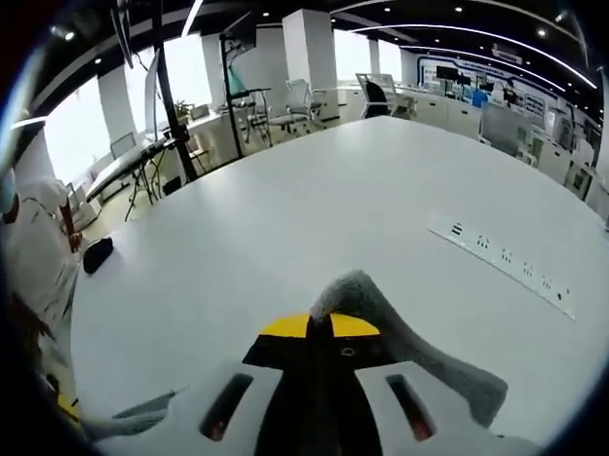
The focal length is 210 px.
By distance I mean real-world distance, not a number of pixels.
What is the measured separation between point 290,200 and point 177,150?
0.509m

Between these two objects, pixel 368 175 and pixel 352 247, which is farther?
pixel 368 175

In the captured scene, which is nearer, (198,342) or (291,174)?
(198,342)

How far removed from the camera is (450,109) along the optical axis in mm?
1562

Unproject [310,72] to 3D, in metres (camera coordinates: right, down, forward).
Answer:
(0.075, -2.977, 3.127)

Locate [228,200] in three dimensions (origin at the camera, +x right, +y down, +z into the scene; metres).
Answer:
(-0.134, -0.048, 0.342)

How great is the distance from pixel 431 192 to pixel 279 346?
0.322 metres

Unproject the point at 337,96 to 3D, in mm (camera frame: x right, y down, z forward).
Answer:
(631, -2595, 3446)

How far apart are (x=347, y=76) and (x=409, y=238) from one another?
5428 mm

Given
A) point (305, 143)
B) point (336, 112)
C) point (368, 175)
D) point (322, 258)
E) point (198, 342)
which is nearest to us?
point (198, 342)

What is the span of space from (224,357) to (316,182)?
0.959 ft

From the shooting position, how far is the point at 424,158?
15.32 inches

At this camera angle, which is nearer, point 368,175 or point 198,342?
point 198,342

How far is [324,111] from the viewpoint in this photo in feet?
11.424

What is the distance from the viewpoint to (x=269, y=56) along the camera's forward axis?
333.7 centimetres

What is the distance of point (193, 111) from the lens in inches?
83.54

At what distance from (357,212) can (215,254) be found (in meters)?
0.194

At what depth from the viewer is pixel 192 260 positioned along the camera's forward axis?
0.240m

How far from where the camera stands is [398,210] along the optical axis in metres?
0.263

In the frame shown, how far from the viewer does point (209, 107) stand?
3.484 meters

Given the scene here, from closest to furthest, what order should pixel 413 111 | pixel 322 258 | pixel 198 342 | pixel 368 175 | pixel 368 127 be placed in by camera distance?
pixel 198 342 → pixel 322 258 → pixel 368 175 → pixel 368 127 → pixel 413 111

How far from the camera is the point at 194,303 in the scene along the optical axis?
19.1 centimetres

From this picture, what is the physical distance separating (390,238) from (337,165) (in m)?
0.219
